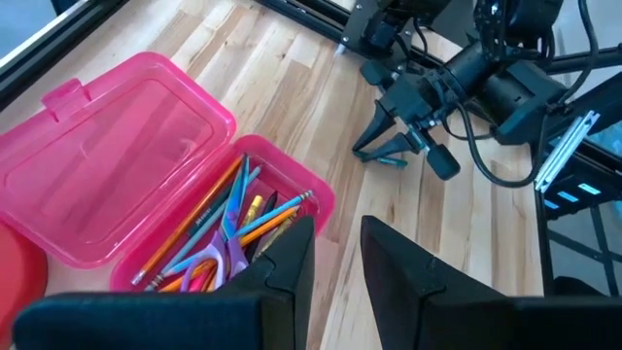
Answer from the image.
The purple-handled scissors @ (224, 249) is the target; the vertical direction the pink supply box @ (118, 157) needs to travel in the image is down.
In image coordinates, the gripper lies on the following side of the purple-handled scissors @ (224, 249): right.
To place the pink supply box @ (118, 157) at the purple-handled scissors @ (224, 249), the robot would have to move it horizontally to the right in the image.
